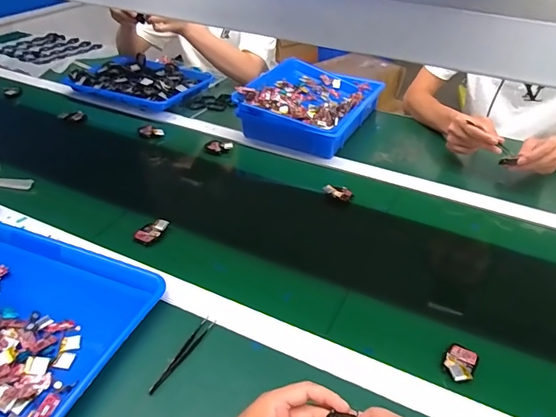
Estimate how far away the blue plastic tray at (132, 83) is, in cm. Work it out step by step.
Opposite edges: (75, 69), (198, 94)
Real size ≈ 34.0 cm
Size in pixels = √((198 − 75)² + (94 − 69)²) = 126 px
Focal length ≈ 420 px
Distance from the camera = focal length × real size / size in pixels = 420 × 34.0 / 126 = 113.3 cm
